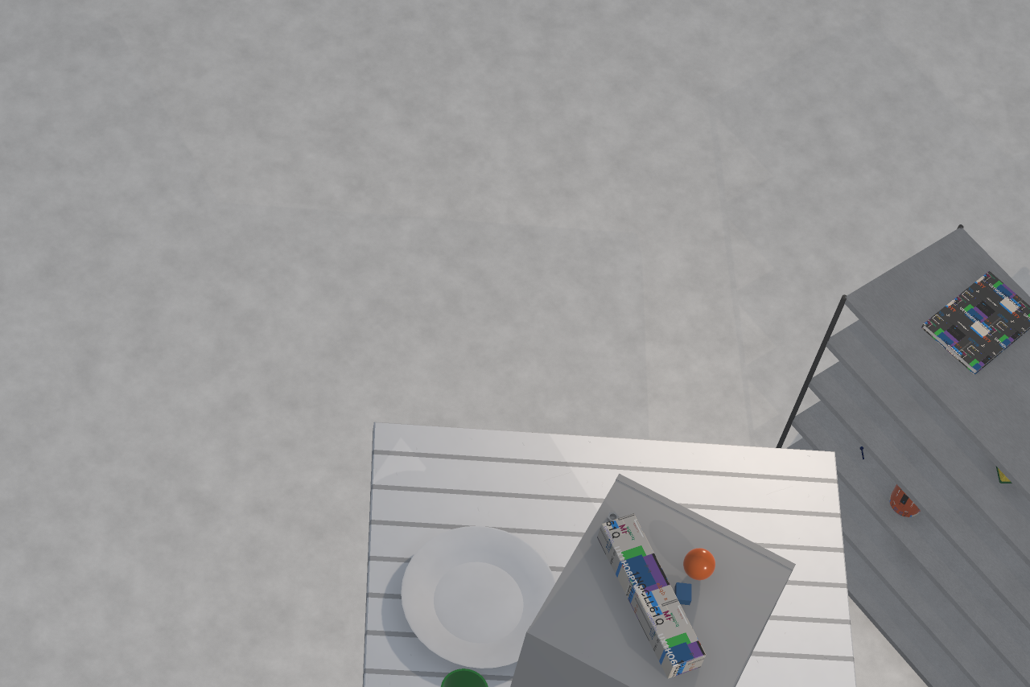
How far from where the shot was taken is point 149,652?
4000 mm

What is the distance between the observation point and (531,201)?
15.295 ft

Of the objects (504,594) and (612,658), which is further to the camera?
(504,594)

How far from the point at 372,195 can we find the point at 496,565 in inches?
59.66

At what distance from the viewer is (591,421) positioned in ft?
14.39

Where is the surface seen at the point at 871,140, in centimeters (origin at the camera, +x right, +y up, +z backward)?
(77.2, 44.1, -487.0)

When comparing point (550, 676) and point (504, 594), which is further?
point (504, 594)

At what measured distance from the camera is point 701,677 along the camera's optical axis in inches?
106.89

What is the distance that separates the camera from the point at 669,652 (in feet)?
8.82

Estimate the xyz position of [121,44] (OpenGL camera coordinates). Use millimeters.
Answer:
(-834, 633, -4754)

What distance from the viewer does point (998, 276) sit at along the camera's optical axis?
385.0 centimetres

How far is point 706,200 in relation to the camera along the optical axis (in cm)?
472.1

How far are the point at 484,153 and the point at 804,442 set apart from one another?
96.9 centimetres

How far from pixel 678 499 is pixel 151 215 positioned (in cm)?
158.9

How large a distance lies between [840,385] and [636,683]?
1416 mm

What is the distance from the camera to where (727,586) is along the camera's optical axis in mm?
2788

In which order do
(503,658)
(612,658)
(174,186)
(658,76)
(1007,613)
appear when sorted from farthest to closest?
(658,76) > (174,186) > (1007,613) > (503,658) > (612,658)
